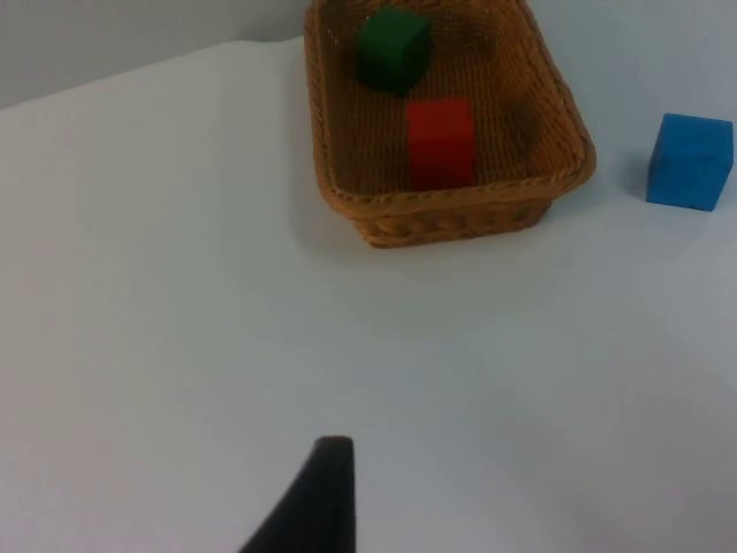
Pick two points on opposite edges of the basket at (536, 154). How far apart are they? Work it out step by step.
Real size: about 19.5 cm
Edges: (313, 127), (573, 105)
Apparent size = sqrt((573 - 313)^2 + (127 - 105)^2) = 261 px
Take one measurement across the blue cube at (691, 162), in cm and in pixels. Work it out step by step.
Real size: about 6.6 cm
Edges: (685, 206), (698, 117)
Apparent size = sqrt((698 - 685)^2 + (206 - 117)^2) = 90 px
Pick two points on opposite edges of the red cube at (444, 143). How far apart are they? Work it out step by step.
Real size: about 4.7 cm
Edges: (409, 146), (473, 142)
Apparent size = sqrt((473 - 409)^2 + (146 - 142)^2) = 64 px
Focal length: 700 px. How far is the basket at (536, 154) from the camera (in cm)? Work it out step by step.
Depth = focal length * real size / apparent size = 700 * 19.5 / 261 = 52.3 cm
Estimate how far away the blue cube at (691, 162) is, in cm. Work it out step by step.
Depth = focal length * real size / apparent size = 700 * 6.6 / 90 = 51.3 cm
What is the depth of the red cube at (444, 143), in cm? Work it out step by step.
Depth = focal length * real size / apparent size = 700 * 4.7 / 64 = 51.4 cm
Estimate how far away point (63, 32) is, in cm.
65.3
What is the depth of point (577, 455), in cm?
42.1
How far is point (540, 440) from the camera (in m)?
0.43
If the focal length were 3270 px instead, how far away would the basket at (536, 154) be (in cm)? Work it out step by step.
Depth = focal length * real size / apparent size = 3270 * 19.5 / 261 = 244.3 cm
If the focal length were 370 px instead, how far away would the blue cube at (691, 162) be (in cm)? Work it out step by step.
Depth = focal length * real size / apparent size = 370 * 6.6 / 90 = 27.1 cm
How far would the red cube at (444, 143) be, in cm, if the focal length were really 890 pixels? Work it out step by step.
Depth = focal length * real size / apparent size = 890 * 4.7 / 64 = 65.4 cm
